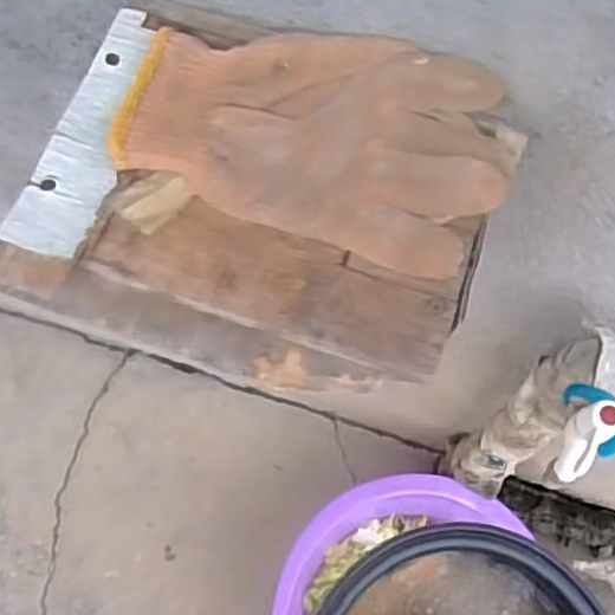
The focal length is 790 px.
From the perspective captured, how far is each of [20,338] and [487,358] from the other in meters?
0.813

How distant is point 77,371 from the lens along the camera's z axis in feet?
4.218

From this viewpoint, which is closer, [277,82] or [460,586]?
[277,82]

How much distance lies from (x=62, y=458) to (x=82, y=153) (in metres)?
0.927

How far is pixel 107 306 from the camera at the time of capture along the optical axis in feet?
1.347

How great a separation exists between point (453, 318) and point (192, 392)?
3.010 feet

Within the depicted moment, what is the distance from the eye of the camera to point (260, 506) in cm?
124.4

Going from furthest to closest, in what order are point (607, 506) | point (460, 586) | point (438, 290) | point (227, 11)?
point (607, 506)
point (460, 586)
point (227, 11)
point (438, 290)

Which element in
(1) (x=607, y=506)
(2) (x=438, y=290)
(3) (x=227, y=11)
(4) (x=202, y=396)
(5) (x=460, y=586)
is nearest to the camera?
(2) (x=438, y=290)

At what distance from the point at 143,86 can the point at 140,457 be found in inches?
36.11

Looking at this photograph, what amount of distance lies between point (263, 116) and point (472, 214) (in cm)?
12.2

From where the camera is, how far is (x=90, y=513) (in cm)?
122.9

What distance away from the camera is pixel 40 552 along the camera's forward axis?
3.967 feet

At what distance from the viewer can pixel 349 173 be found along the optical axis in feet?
1.366

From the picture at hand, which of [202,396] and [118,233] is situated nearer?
[118,233]

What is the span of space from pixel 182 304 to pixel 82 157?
9.5cm

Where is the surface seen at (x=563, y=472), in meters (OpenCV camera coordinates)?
(0.189, 0.122, 0.580)

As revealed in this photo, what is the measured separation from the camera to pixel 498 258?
24.06 inches

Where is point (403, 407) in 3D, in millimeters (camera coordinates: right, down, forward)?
(134, 139, 1102)

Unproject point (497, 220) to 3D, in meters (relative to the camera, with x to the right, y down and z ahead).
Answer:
(0.134, -0.061, 0.556)

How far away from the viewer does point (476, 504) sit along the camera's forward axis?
107.0 centimetres

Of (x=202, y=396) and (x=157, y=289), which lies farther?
(x=202, y=396)

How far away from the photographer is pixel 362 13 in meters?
0.420
